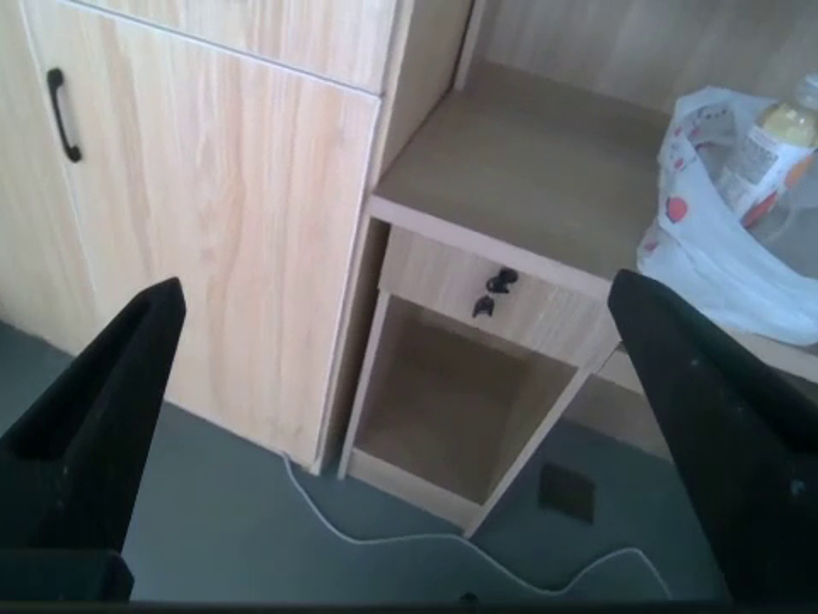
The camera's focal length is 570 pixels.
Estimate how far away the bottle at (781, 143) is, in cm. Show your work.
Physical size ~ 6.7 cm
Endpoints: (756, 122), (808, 166)
Apparent size = sqrt((808 - 756)**2 + (166 - 122)**2) = 68 px
Depth = focal length * physical size / apparent size = 570 * 6.7 / 68 = 56.2 cm
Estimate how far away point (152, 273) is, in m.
0.818
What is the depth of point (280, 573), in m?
0.944
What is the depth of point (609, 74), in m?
0.805
